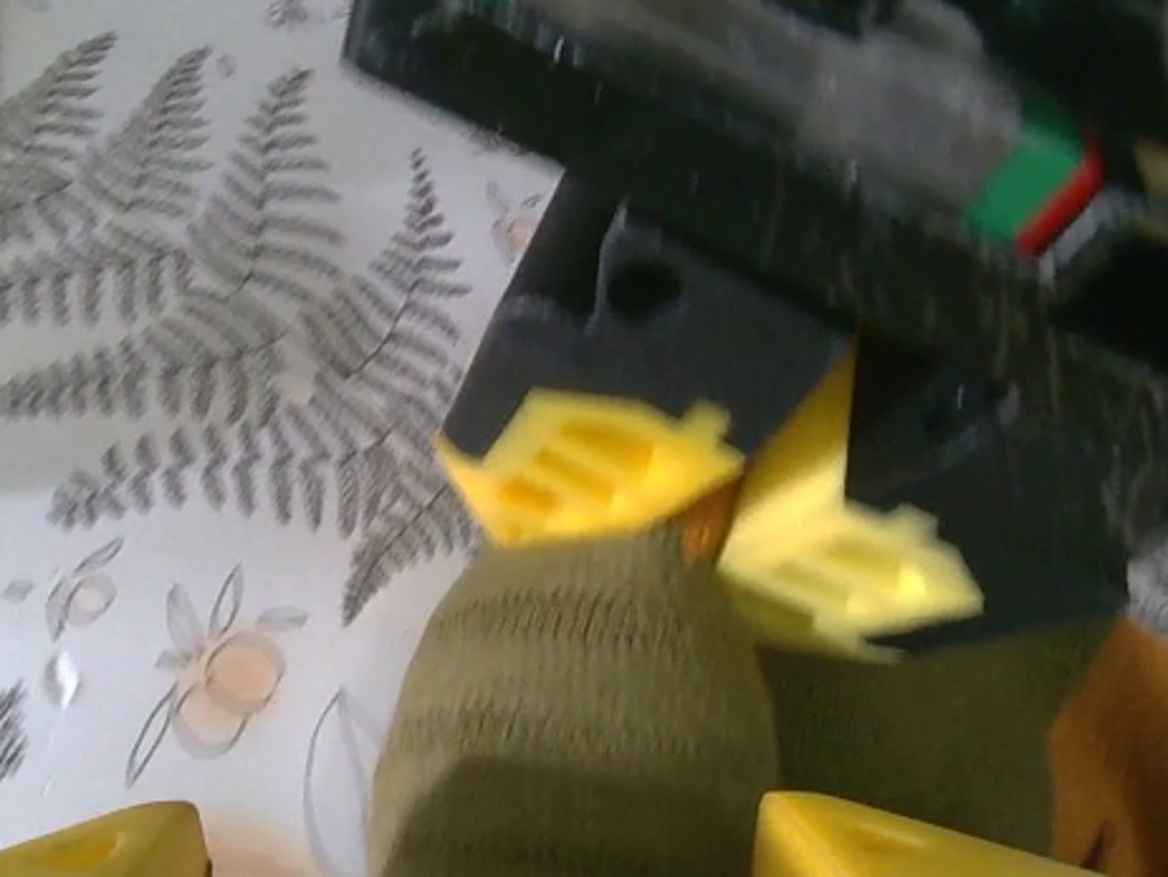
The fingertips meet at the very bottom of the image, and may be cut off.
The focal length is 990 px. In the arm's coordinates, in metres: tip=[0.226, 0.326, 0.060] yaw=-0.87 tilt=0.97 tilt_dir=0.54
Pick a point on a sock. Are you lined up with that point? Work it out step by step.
Sock: pixel (577, 767)
Where the gripper would land if it went straight down: (471, 858)
Error right in the picture ≈ 0.011 m
Error up in the picture ≈ 0.009 m
Picture right, in the arm's axes = (cos(yaw), sin(yaw)) = (cos(-0.87), sin(-0.87)) = (0.645, -0.764)
Picture up, in the arm's axes = (-sin(yaw), cos(yaw)) = (0.764, 0.645)
Move = error right × picture right + error up × picture up = 0.011 × (0.645, -0.764) + 0.009 × (0.764, 0.645) = (0.014, -0.003) m
Goal = tip + move = (0.226, 0.326) + (0.014, -0.003) = (0.240, 0.323) m
Length of the move = √(0.014² + (-0.003)²) = 0.014 m
Lined up (within 0.02 m)? 0.014 < 0.02, so yes
